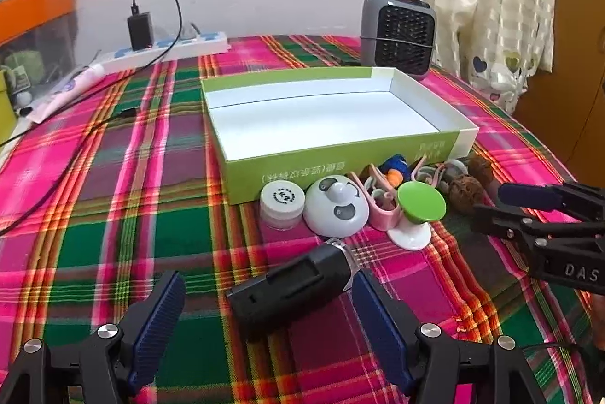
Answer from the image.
Question: Relative to the power strip, does the white jar belong to the foreground or the background of the shot?
Answer: the foreground

Question: Put a dot at the midpoint of the power strip and the white jar: is the power strip to the dot's right or left?
Answer: left

Question: In an unmirrored copy of the camera image, which side of the power strip would the white round gadget appear on: left or right?
Answer: right

Question: A laser rangefinder at the camera fires one pulse that strikes both the white round gadget and the power strip. Does the reflection off the white round gadget come back earlier?
Answer: yes

Question: If a level laser beam moves downward across the image from its top, which of the power strip or the white jar does it cross first?
Answer: the power strip

Question: In a coordinate system for this image where y increases upward, would the power strip get a higher y value than the white round gadget?
Answer: yes

